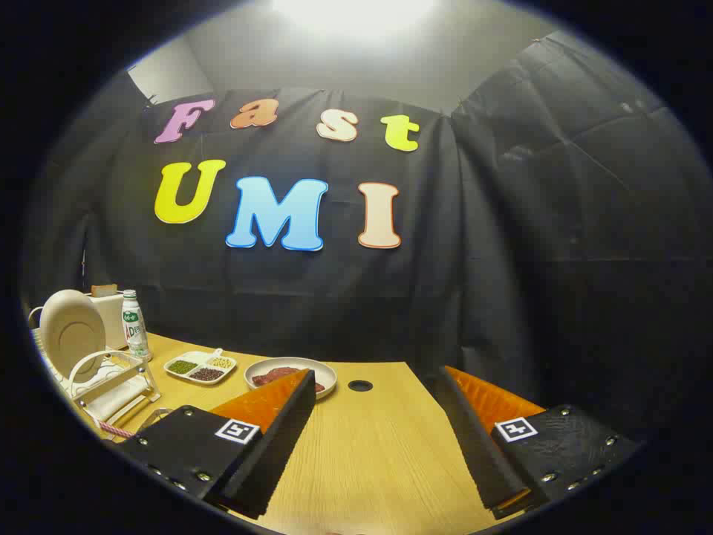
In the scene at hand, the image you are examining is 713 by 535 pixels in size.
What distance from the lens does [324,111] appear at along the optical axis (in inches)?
36.17

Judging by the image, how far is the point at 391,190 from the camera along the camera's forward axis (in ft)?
3.08

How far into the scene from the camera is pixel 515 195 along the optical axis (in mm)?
680

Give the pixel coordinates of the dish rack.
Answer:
[110,386]

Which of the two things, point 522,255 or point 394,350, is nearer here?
point 522,255

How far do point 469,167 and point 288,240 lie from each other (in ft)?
2.77

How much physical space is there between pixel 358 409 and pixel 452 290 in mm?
666

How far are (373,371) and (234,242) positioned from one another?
677 millimetres

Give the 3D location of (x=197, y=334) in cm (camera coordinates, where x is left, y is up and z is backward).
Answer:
(60.4, -27.7, -73.9)

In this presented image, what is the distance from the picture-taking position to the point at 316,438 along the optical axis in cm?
28.6

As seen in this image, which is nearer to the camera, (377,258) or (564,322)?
(564,322)

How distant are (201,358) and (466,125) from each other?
1454 mm

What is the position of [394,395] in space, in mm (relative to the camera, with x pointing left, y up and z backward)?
(-75, -310, -442)

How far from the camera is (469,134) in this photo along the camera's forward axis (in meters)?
0.89

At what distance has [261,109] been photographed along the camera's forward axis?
84.8cm

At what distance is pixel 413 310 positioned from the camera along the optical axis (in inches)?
35.25

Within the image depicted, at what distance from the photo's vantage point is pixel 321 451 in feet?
0.82

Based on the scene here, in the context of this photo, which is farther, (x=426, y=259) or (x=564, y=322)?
(x=426, y=259)
